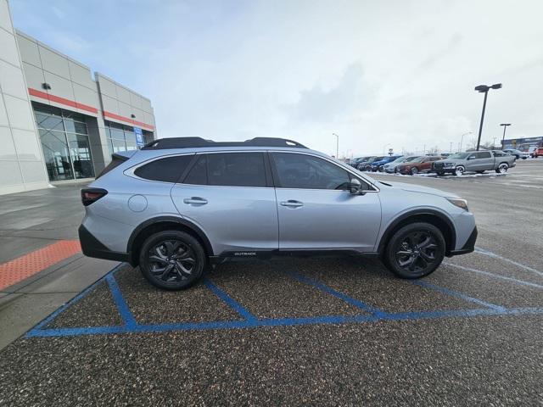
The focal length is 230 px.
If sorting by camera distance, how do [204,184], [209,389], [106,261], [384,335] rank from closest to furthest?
[209,389] → [384,335] → [204,184] → [106,261]

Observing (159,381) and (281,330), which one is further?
(281,330)

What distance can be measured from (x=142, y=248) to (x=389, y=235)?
3142 mm

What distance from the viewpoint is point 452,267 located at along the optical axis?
3531 millimetres

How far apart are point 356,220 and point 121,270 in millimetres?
3512

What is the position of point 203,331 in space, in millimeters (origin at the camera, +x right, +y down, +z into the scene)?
(-667, 1256, 2291)

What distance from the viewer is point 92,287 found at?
10.3 feet

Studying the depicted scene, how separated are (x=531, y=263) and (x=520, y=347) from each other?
242 centimetres

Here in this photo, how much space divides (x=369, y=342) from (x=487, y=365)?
874 mm

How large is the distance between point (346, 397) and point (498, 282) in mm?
2829

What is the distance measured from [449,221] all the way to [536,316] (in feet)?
3.95

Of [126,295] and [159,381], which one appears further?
[126,295]

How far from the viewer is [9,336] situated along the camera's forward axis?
228cm

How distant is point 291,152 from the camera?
122 inches

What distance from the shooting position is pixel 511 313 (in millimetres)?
2465

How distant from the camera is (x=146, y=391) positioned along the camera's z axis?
1714mm

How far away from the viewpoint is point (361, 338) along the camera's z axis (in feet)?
7.11

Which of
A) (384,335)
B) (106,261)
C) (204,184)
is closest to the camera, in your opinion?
(384,335)

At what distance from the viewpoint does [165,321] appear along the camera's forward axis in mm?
2445

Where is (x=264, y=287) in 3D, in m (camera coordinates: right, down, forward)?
(-0.09, 1.10, 3.05)

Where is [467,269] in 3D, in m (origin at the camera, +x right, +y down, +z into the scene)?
(2.88, 0.97, 3.46)

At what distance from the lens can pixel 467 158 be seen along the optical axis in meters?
19.4

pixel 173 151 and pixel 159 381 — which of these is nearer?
pixel 159 381
